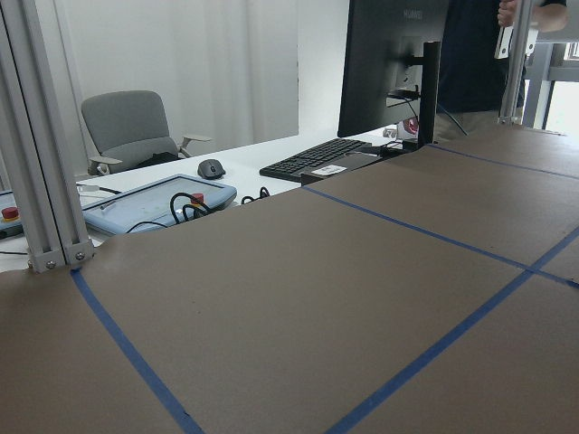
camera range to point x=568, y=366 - 0.34 m.
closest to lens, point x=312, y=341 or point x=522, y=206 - Point x=312, y=341.
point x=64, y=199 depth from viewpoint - 0.47 m.
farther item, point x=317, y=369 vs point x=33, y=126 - Point x=33, y=126.
